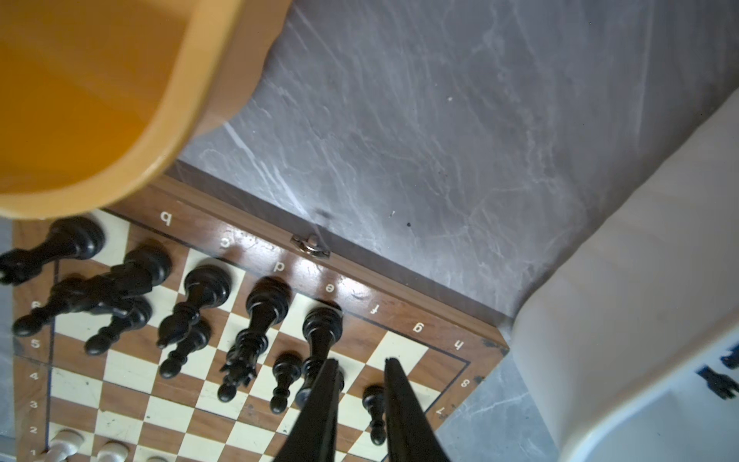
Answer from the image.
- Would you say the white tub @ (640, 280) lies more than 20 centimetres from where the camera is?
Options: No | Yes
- No
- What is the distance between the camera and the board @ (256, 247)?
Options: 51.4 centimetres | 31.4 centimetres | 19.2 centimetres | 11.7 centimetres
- 11.7 centimetres
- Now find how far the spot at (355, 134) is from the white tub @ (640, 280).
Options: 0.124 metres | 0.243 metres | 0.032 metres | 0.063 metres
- 0.124 metres
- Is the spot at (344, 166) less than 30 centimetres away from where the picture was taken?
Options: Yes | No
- Yes
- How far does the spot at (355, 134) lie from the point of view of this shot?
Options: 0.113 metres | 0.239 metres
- 0.113 metres
